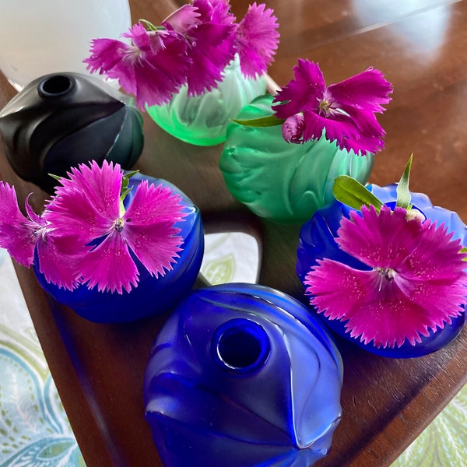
1. depth of the fringed pink petal seen at (154, 226)
a. 4.3 inches
b. 8.7 inches
b
2. depth of the cobalt blue glass vase seen at (329, 249)
a. 5.1 inches
b. 9.3 inches
b
3. depth of the pink dianthus flower seen at (392, 279)
a. 4.6 inches
b. 8.2 inches
b
4. depth of the green leaf seen at (404, 187)
a. 5.4 inches
b. 8.8 inches
b
5. depth of the green frosted glass vase seen at (283, 168)
a. 17.8 inches
b. 31.3 inches
c. 10.1 inches
d. 55.0 inches
c
6. depth of the vase opening seen at (241, 345)
a. 8.8 inches
b. 15.3 inches
a
7. Could you tell me whether the pink dianthus flower seen at (392, 279) would fit into a gap 3.7 inches wide?
a. No
b. Yes
b
8. will need to grip the cobalt blue glass vase seen at (329, 249), how wide is it
a. 4.3 inches
b. 1.1 inches
c. 2.2 inches
d. 8.3 inches
c
